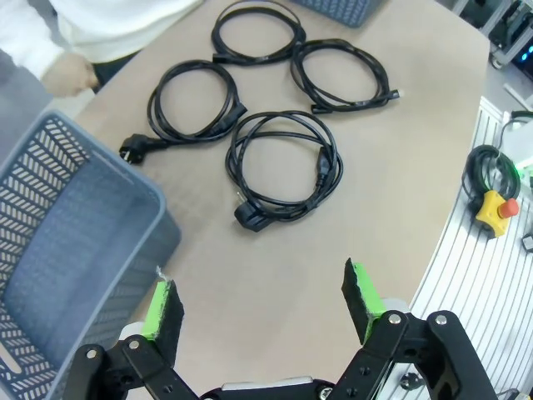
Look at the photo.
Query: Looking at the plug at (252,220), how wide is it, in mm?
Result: I'd put it at 27 mm.
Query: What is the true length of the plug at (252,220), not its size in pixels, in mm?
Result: Somewhere around 41 mm.
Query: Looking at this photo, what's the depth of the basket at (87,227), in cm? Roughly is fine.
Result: I'd estimate 38 cm.
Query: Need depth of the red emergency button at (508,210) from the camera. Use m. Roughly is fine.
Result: That's 0.48 m.
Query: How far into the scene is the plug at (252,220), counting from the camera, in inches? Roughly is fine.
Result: 15 in.
